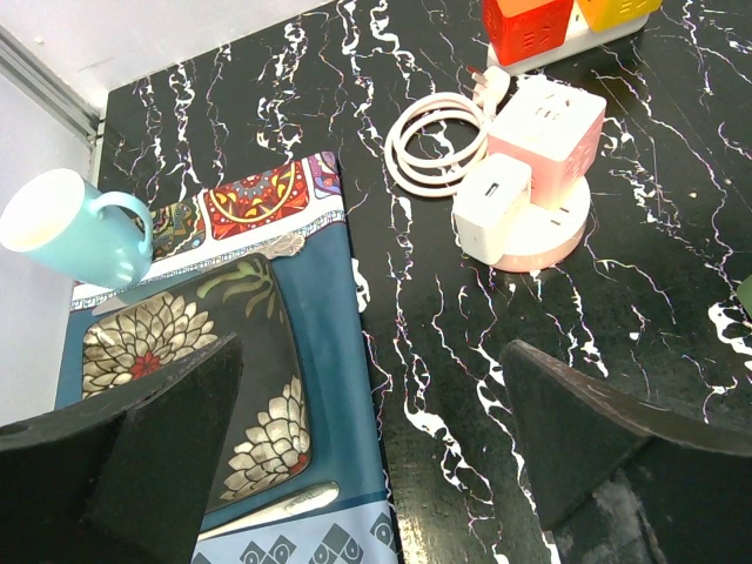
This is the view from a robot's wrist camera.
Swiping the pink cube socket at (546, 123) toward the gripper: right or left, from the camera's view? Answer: Left.
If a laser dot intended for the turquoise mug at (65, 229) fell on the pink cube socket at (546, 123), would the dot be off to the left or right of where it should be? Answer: Right.
